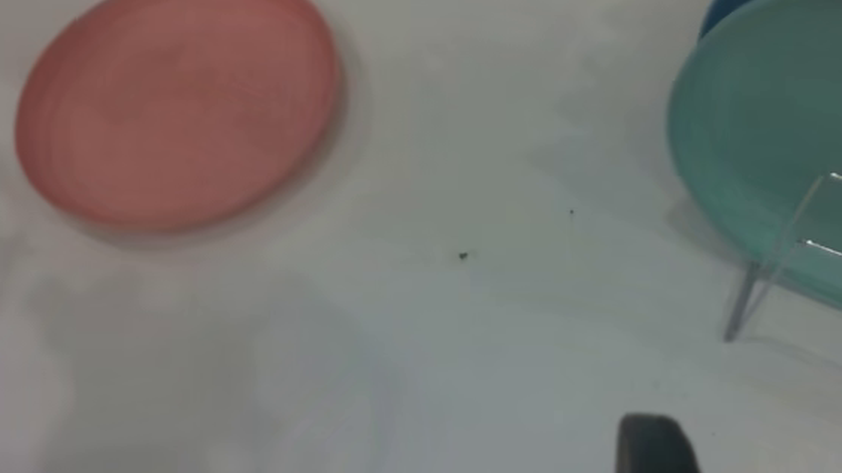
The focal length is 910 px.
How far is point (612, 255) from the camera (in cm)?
50.1
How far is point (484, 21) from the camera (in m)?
0.605
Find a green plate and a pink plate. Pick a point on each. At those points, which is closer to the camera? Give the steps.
Green plate: pixel (811, 84), depth ≈ 38.6 cm
Pink plate: pixel (184, 97), depth ≈ 60.1 cm
Depths: 38.6 < 60.1
Answer: green plate
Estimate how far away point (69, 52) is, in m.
0.625
